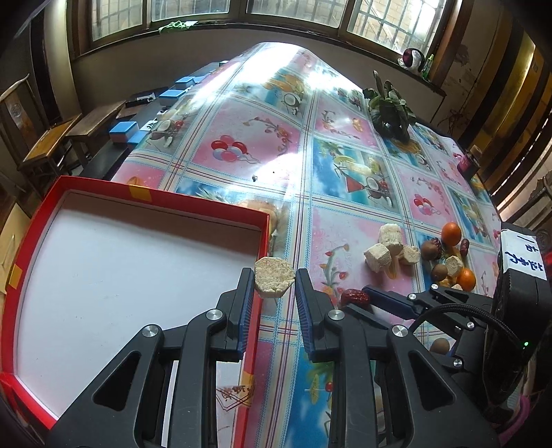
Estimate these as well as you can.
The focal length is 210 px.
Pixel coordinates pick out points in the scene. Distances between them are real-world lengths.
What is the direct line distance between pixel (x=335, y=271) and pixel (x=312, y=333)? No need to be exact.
13cm
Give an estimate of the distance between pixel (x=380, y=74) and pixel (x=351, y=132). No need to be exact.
103cm
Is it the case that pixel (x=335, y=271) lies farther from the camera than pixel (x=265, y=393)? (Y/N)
Y
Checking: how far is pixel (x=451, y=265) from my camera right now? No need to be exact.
21cm
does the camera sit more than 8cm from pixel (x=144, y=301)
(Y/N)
Y
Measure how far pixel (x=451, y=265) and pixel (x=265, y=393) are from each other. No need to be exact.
27cm
